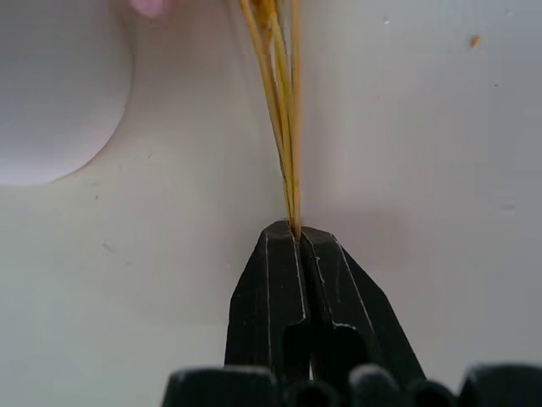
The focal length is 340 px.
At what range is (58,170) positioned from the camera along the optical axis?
10.6 cm

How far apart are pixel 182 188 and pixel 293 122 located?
45 mm

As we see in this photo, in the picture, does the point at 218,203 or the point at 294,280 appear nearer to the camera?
the point at 294,280

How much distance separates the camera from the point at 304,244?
0.082m

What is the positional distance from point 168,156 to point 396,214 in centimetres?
7.5

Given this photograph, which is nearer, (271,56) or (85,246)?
(271,56)

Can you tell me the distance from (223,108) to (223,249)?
0.045 m

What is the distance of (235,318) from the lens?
0.063m

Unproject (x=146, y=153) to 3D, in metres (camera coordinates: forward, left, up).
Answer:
(0.110, 0.040, 0.016)

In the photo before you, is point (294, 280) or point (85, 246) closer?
point (294, 280)

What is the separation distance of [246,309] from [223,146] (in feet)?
0.191

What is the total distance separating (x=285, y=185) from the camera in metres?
0.097

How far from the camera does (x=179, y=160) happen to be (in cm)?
10.9

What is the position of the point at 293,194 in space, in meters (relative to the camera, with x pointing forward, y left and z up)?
(0.094, -0.008, 0.003)

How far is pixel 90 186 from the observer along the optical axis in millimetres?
112

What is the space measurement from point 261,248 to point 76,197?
74 millimetres

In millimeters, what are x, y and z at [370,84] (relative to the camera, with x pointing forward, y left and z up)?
(101, -32, 36)

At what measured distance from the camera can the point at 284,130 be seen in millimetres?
84

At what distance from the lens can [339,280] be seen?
6.8cm

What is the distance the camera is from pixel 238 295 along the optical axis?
0.221 ft
